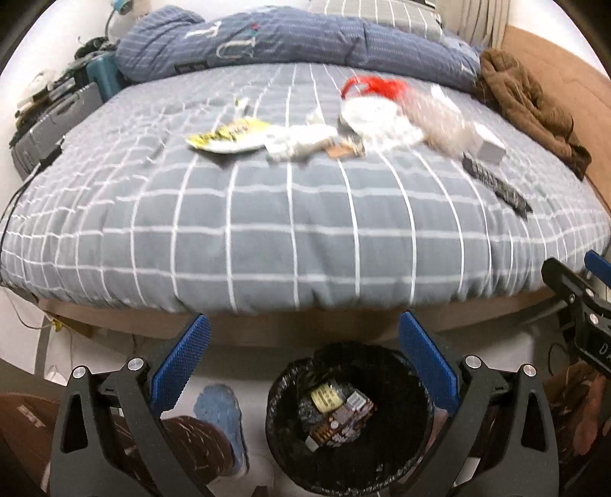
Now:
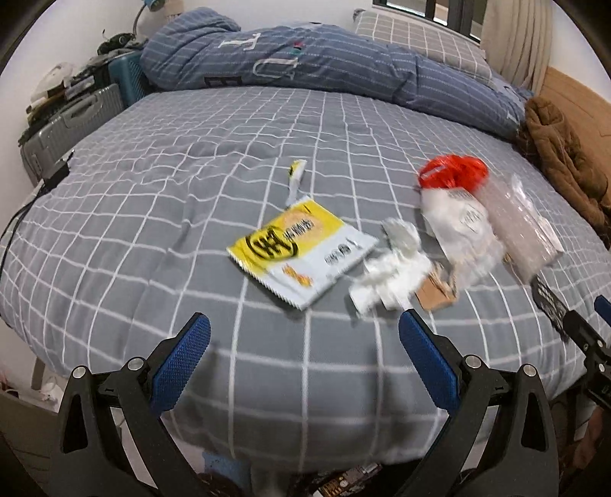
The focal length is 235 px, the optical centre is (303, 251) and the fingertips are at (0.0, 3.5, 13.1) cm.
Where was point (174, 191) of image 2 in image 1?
[152, 132]
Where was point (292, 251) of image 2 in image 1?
[231, 139]
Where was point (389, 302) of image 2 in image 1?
[298, 152]
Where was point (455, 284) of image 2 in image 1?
[364, 146]
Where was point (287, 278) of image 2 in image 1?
[223, 144]
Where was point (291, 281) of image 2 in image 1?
[225, 145]
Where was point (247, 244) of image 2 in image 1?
[199, 136]
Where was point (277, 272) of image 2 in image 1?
[216, 143]
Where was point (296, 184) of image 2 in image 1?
[240, 112]
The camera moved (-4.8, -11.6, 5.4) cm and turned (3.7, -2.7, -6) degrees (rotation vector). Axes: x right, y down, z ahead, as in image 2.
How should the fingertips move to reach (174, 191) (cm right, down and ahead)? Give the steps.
Match in image 1: (152, 132)
Lens distortion: too large to triangulate
Estimated depth ≈ 24.0 cm
Right of the camera ≈ -15.1 cm
Down from the camera ≈ -7.0 cm
From the fingertips = (right, down, depth) − fingertips = (-15.1, -7.0, 24.0) − (0.0, 3.5, 13.1) = (-15.1, -10.5, 10.9) cm
Would the fingertips close on that exact spot? no
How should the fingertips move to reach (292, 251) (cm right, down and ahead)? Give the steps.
Match in image 1: (231, 139)
Lens distortion: too large to triangulate
Estimated depth ≈ 19.1 cm
Right of the camera = (x − centre x) × depth ÷ focal length = (292 − 303) × 19.1 ÷ 235 = -0.9 cm
Down from the camera = (y − centre y) × depth ÷ focal length = (251 − 251) × 19.1 ÷ 235 = 0.0 cm
From the fingertips = (right, down, depth) − fingertips = (-0.9, 0.0, 19.1) − (0.0, 3.5, 13.1) = (-0.9, -3.5, 6.0) cm
Would the fingertips close on that exact spot? no
